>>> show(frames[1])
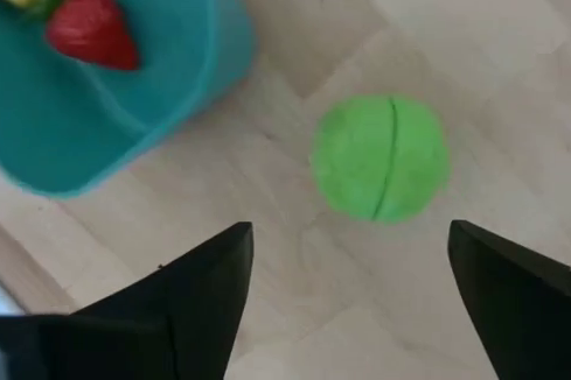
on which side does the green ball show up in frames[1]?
right
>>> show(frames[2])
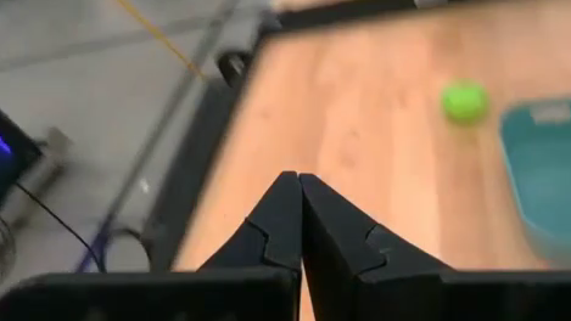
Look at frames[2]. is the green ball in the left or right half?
right
